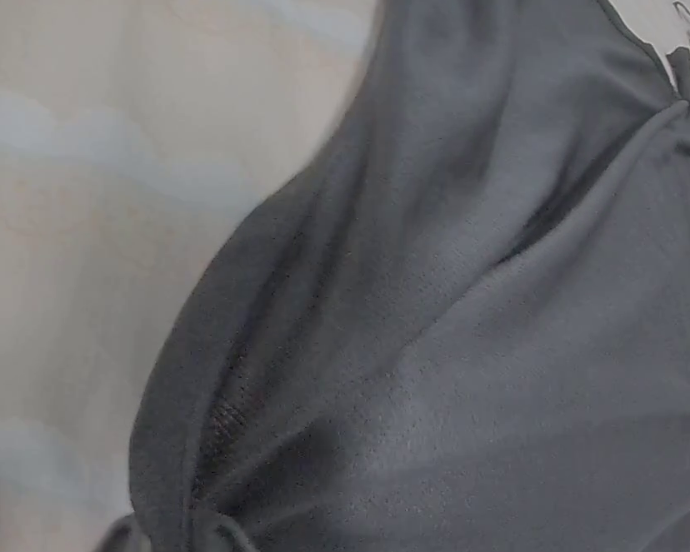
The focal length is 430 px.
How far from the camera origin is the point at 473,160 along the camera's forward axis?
14.8 centimetres

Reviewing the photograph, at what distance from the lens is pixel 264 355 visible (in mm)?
102

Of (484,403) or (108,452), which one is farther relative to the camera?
(484,403)

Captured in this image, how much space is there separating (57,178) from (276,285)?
5.9 centimetres

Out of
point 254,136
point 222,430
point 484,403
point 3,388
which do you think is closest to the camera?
point 3,388

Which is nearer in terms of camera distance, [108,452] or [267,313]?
[108,452]

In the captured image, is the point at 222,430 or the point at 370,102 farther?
the point at 370,102

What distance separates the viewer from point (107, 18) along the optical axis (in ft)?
0.318

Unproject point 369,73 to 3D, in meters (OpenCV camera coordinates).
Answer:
(0.011, -0.067, 0.143)

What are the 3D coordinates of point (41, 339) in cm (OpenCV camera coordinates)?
(-6.2, 1.3, 7.4)

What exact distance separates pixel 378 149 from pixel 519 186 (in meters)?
0.059

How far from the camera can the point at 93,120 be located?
90mm

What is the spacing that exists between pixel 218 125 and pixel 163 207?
29 mm

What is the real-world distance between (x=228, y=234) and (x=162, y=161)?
0.025 metres

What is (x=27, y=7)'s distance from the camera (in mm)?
84

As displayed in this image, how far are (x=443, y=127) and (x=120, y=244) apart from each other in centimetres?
10.5

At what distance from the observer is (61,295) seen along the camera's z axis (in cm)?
7.8

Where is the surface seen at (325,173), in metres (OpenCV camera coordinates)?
(-0.005, -0.028, 0.120)

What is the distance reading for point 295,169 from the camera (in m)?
0.120

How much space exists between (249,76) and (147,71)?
0.099 ft

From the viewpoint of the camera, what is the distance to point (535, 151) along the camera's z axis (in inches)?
6.59

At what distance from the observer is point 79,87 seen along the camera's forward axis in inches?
3.50

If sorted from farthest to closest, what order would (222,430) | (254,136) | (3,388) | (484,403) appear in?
1. (484,403)
2. (254,136)
3. (222,430)
4. (3,388)
